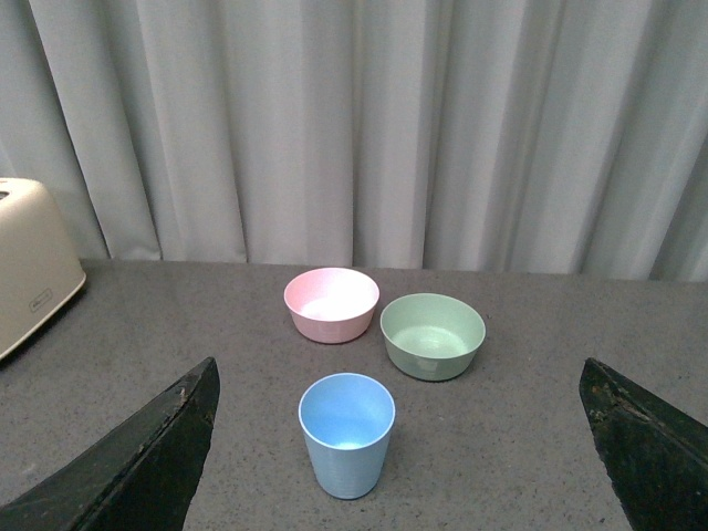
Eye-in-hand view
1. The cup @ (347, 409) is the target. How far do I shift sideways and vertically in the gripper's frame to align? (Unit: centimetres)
1.5 cm to the left; 23.7 cm down.
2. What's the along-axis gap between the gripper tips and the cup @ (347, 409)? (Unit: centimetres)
20.4 cm.
